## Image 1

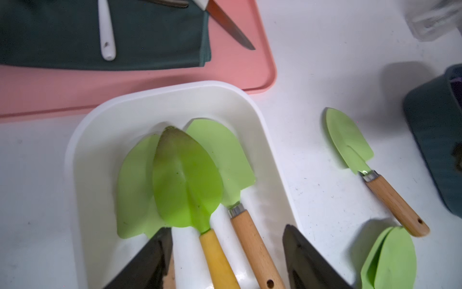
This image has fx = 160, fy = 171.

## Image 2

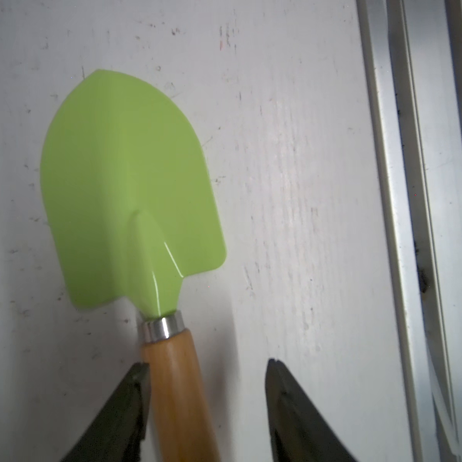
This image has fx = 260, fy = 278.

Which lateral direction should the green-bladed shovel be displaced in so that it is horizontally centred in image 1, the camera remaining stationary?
left
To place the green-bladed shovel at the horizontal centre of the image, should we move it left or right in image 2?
right
